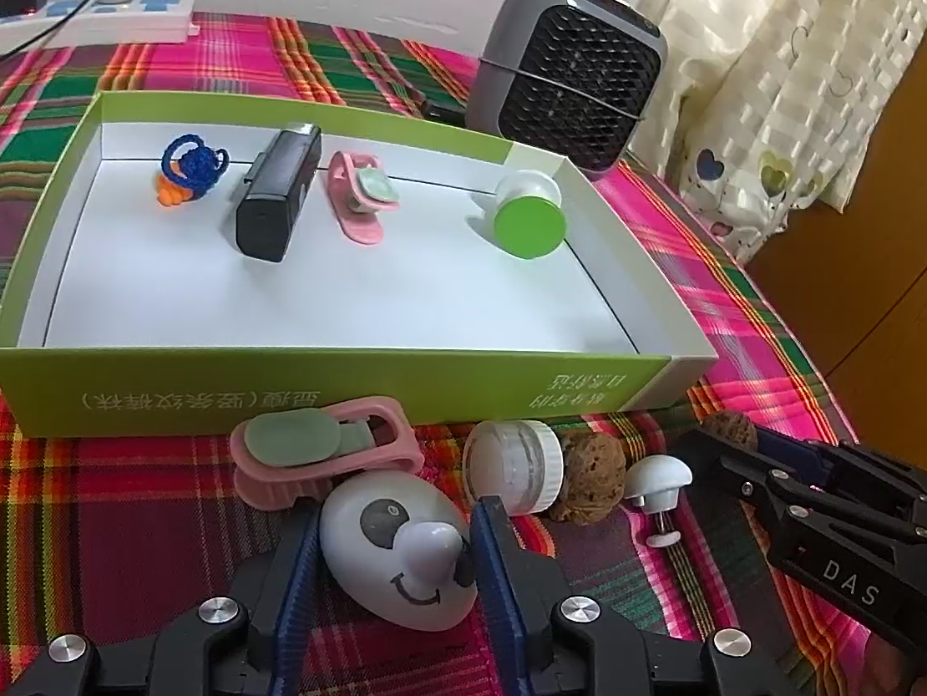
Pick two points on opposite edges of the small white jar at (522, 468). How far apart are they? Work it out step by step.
True size ≈ 2.8 cm
Edges: (463, 468), (563, 468)
Size in pixels = 563 - 463 = 100 px
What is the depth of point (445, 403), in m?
0.146
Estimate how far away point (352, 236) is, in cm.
20.0
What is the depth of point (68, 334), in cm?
13.2
